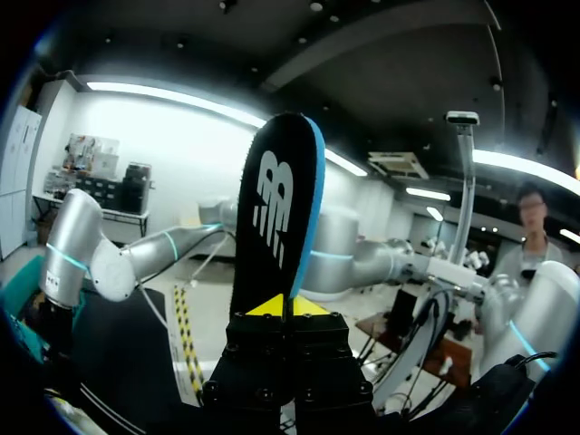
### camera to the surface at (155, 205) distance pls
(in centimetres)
238.6 cm

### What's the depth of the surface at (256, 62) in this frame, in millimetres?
2129 mm

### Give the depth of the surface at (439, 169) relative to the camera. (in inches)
109.5 in

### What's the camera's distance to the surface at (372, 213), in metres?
4.688 m

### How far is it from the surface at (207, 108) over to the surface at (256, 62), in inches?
40.9 in

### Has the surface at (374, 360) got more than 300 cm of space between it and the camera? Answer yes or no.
no

